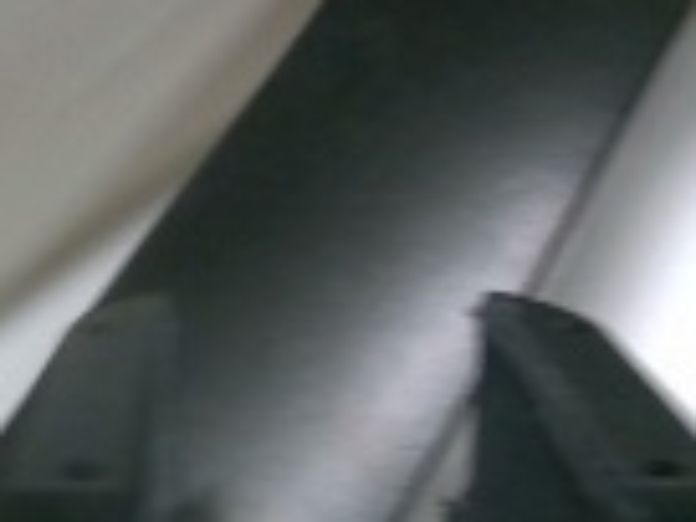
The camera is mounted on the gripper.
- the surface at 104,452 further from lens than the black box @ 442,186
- nope
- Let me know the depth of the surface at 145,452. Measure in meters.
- approximately 0.080 m
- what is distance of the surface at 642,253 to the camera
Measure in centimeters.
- approximately 21.2 cm
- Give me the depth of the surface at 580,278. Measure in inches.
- approximately 8.2 in
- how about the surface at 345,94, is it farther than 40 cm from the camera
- nope
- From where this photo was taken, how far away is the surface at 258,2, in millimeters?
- approximately 200 mm
